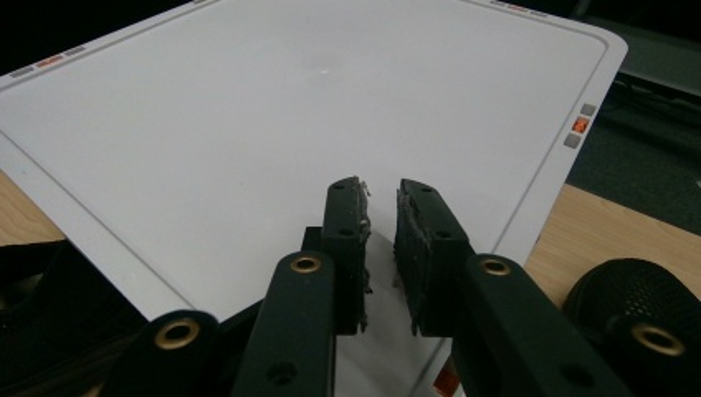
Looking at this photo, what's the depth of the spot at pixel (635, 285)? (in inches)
It's 9.0 in away.
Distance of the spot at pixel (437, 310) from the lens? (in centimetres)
The camera is 7.8 cm from the spot at pixel (437, 310).
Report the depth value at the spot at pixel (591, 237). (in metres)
I'd say 0.321 m.
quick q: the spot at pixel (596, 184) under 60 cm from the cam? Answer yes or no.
No
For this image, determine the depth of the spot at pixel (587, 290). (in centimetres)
Depth: 24.3 cm.
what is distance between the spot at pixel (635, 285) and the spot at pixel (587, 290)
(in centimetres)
It comes to 2.7 cm.
